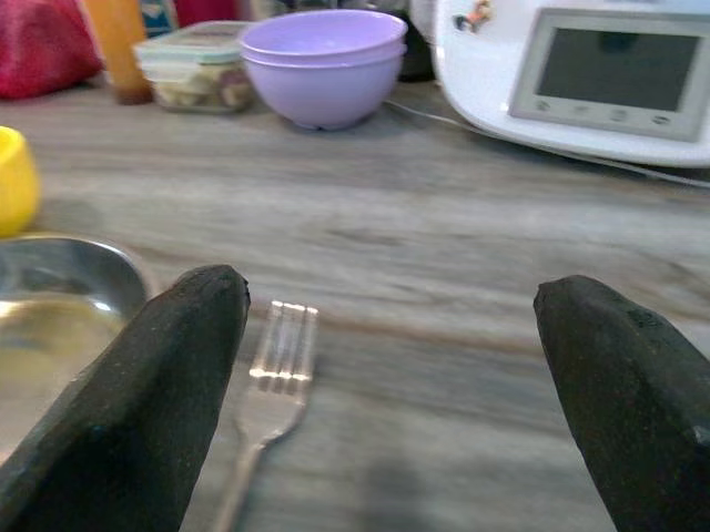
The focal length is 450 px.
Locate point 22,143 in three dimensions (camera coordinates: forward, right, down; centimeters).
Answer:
(23.6, -17.5, -6.1)

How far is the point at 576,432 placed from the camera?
3.31 inches

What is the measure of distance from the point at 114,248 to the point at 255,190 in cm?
11.6

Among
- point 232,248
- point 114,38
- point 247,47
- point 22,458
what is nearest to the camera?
point 22,458

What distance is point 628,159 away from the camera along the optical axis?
29.5 cm

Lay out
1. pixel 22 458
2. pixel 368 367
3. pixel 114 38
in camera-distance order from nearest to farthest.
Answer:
1. pixel 22 458
2. pixel 368 367
3. pixel 114 38

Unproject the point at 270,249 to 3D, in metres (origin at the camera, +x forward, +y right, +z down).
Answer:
(0.245, -0.046, -0.005)

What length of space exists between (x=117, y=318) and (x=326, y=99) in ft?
0.81

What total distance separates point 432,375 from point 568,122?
0.23 metres

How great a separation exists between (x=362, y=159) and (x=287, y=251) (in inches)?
4.69

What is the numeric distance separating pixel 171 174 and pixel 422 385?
0.807ft

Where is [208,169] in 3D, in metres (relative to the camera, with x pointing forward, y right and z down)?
(0.328, -0.107, -0.066)

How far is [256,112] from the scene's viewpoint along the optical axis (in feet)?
1.36

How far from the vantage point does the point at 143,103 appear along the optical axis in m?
0.45

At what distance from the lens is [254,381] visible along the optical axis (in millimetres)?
173

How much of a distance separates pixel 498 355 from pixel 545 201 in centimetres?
13.4

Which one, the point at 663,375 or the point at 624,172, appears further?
the point at 624,172

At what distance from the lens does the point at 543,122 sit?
316 mm

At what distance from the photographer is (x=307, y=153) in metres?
0.34

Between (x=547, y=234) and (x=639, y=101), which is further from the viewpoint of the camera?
(x=639, y=101)

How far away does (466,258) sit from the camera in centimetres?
23.2

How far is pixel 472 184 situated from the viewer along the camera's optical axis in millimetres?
295

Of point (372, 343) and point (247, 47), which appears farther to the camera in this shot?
point (247, 47)
